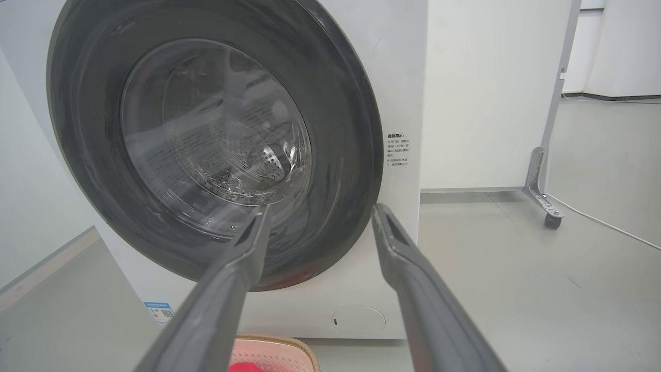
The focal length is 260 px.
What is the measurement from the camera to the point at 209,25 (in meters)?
0.30

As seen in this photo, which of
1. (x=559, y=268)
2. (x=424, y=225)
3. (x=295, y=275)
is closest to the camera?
(x=295, y=275)

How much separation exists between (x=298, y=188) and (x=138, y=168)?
0.905ft

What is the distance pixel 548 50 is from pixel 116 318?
1621 millimetres

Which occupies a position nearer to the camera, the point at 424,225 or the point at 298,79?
the point at 298,79

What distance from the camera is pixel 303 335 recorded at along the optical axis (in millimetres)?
563

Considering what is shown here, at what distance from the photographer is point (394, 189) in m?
0.39

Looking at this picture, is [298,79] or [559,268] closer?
[298,79]

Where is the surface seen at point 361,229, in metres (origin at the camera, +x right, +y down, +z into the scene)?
(0.048, 0.038, 0.401)

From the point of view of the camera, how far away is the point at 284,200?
43.4 cm

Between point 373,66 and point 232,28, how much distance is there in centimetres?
17.4

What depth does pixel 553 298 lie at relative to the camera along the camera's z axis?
644 mm

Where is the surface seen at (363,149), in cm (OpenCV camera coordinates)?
(4.4, -7.6, 34.5)

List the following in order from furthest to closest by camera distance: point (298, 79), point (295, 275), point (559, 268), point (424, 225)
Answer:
point (424, 225)
point (559, 268)
point (295, 275)
point (298, 79)

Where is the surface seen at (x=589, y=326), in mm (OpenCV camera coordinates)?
(600, 282, 557)

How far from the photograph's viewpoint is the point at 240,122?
0.40m

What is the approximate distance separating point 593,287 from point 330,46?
891 mm

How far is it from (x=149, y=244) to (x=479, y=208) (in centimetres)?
117.2

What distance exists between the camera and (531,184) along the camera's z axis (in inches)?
40.20

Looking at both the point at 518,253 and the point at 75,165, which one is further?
the point at 518,253

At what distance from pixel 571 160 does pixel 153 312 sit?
1.98 metres

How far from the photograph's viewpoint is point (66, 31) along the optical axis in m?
0.30

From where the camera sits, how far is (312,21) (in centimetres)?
28.1
